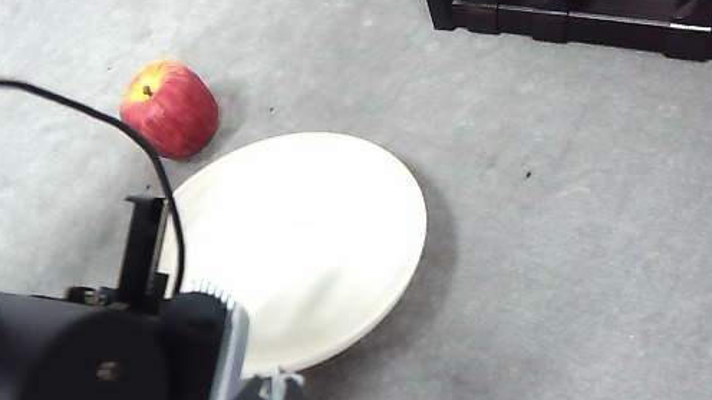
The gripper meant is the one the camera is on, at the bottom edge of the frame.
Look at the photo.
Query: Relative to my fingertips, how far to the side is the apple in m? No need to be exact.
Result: left by 0.08 m
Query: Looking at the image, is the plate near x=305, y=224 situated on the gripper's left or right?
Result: right
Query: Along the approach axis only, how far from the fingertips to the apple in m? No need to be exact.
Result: approximately 0.39 m
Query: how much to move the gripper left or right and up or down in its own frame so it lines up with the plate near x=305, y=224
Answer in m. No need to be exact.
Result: right by 0.02 m, down by 0.07 m
